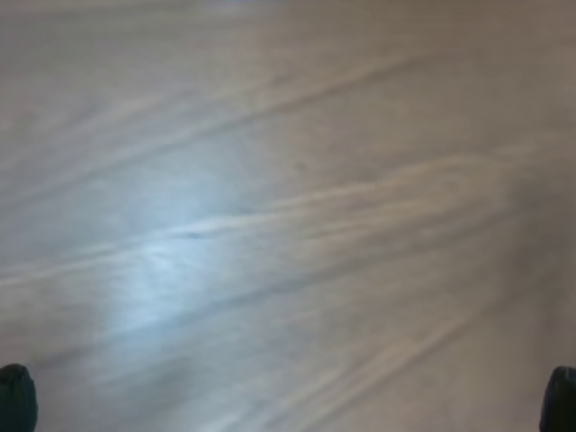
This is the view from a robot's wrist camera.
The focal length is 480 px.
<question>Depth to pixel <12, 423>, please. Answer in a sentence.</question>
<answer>Pixel <12, 423> is at a depth of 0.09 m.</answer>
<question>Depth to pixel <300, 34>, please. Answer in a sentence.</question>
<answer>Pixel <300, 34> is at a depth of 0.50 m.</answer>
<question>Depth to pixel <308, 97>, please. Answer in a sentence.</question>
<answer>Pixel <308, 97> is at a depth of 0.49 m.</answer>
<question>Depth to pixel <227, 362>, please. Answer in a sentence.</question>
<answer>Pixel <227, 362> is at a depth of 0.41 m.</answer>
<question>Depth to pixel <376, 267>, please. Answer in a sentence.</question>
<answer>Pixel <376, 267> is at a depth of 0.47 m.</answer>
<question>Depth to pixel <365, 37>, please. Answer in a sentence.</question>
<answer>Pixel <365, 37> is at a depth of 0.53 m.</answer>
